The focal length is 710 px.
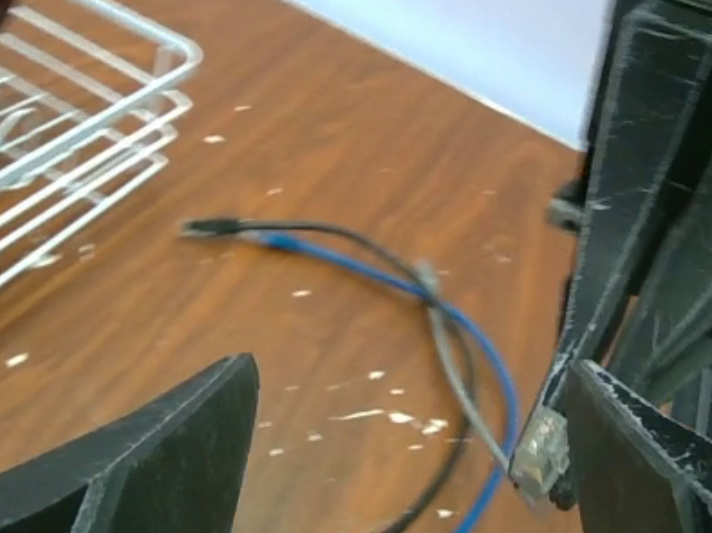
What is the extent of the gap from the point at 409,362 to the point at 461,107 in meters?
0.360

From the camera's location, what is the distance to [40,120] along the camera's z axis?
1.853 feet

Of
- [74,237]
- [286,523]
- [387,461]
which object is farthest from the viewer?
[74,237]

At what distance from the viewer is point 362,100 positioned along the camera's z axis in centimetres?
71.7

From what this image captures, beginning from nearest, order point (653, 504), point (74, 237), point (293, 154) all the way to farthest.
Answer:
point (653, 504) → point (74, 237) → point (293, 154)

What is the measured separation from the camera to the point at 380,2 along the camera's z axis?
83.8cm

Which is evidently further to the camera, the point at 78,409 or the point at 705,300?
the point at 78,409

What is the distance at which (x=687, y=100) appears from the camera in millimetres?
158

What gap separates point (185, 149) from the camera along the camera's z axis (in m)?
0.601

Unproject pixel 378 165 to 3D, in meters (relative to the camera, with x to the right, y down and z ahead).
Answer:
(0.022, -0.093, 0.648)

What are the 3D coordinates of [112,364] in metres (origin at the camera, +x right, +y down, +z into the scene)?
(-0.146, 0.059, 0.450)

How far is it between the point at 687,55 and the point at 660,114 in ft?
0.049

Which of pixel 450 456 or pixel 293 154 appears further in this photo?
pixel 293 154

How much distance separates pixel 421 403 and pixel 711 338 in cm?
31.1

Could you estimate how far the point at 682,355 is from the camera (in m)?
0.174

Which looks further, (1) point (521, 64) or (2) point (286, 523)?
(1) point (521, 64)

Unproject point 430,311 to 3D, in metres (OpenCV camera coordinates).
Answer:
(0.058, 0.034, 0.538)

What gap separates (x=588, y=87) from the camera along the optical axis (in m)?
0.771

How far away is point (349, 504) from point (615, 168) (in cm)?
30.6

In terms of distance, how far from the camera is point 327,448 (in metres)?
0.442

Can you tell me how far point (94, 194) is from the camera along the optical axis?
539 millimetres

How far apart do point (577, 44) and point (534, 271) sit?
11.99 inches

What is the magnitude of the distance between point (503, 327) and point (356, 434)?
159 millimetres
